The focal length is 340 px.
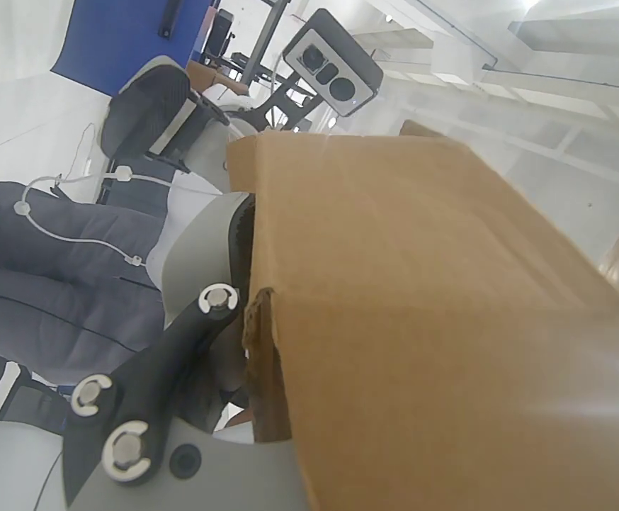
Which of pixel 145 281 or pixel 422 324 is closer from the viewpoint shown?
pixel 422 324

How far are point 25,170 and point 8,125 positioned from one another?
19.74 inches

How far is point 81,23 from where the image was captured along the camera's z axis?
45.0 cm

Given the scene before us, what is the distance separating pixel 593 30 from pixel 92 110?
18.522 ft

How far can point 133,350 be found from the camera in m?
0.731

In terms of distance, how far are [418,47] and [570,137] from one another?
302.4cm

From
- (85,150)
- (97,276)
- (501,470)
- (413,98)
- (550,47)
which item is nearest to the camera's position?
(501,470)

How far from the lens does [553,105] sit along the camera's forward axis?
4.604 meters

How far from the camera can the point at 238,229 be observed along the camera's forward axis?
104 mm

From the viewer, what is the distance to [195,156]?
0.212 metres

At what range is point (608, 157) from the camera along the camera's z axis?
14.253 ft

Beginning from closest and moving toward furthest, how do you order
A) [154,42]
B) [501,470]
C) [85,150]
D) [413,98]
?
[501,470]
[154,42]
[85,150]
[413,98]

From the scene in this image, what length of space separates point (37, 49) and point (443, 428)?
1.848 ft

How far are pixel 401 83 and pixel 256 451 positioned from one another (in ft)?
25.769

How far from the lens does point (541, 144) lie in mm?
4875

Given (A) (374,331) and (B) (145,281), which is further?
(B) (145,281)

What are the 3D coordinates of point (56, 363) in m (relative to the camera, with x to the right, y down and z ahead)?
(-0.537, 0.236, 0.664)

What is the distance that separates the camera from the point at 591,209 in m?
4.538

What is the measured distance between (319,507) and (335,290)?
0.115ft

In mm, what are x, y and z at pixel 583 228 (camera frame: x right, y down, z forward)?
(3476, -342, 4602)

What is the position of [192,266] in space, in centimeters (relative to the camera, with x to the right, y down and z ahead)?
(-3.5, 0.3, 9.8)

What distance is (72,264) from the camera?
2.339ft
